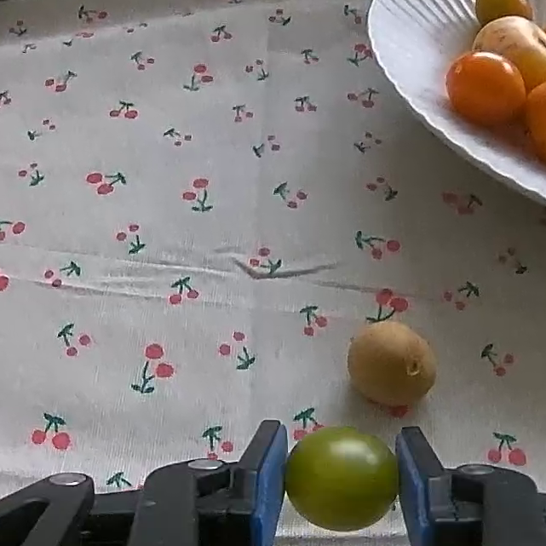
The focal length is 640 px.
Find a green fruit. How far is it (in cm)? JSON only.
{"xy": [341, 474], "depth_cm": 13.7}
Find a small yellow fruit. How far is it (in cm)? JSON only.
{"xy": [389, 358], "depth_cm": 20.0}
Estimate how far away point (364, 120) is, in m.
0.293
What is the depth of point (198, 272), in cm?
23.4
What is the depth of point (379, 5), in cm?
27.9
